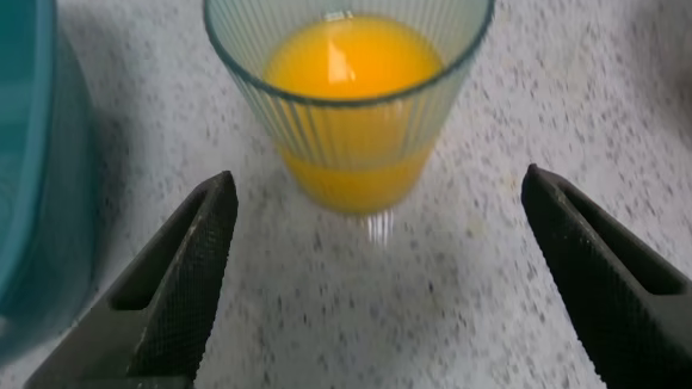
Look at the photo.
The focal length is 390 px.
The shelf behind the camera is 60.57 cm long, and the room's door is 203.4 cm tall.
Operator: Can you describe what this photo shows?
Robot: A clear ribbed cup partly filled with an orange-yellow drink stands on a pale, speckled surface. Part of a teal container is visible at the left edge. Two dark gripper fingers reach in from the lower left and lower right.
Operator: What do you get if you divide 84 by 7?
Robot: Dividing 84 by 7 gives 12.
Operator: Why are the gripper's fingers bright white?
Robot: They aren't white; the gripper's fingers are black.
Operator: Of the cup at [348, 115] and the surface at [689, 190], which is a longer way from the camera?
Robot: The surface at [689, 190].
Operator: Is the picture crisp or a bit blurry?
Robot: A bit blurry
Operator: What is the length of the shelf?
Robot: 60.57 cm
